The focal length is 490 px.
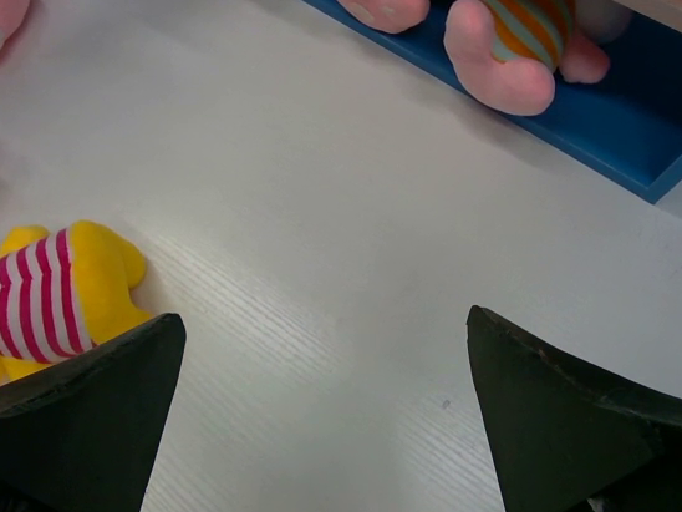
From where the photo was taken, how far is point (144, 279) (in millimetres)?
367

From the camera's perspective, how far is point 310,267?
36.3cm

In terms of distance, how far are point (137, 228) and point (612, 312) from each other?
0.356m

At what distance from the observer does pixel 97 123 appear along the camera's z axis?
1.403ft

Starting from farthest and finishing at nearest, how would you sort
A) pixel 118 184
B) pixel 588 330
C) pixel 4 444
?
1. pixel 118 184
2. pixel 588 330
3. pixel 4 444

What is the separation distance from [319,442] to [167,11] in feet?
1.387

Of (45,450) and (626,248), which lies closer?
(45,450)

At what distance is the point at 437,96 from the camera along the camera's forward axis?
418 millimetres

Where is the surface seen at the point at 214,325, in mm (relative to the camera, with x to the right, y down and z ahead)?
(-90, 50, 350)

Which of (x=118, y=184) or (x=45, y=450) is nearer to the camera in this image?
(x=45, y=450)

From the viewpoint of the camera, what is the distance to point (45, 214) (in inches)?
15.52

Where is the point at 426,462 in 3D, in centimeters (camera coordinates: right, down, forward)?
(5.3, 13.0, 30.7)

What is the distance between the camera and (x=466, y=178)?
0.385m

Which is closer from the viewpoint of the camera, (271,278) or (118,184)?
(271,278)

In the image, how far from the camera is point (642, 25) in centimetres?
40.9

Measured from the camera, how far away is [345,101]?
0.422 metres

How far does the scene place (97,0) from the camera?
488mm

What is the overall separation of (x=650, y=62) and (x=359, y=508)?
0.405 meters

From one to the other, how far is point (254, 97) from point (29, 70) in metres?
0.222

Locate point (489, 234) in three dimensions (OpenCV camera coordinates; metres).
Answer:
(0.110, -0.016, 0.365)

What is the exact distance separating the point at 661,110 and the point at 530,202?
0.127m

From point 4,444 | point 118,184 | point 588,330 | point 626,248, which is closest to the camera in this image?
point 4,444

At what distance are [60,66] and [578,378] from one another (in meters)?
0.518
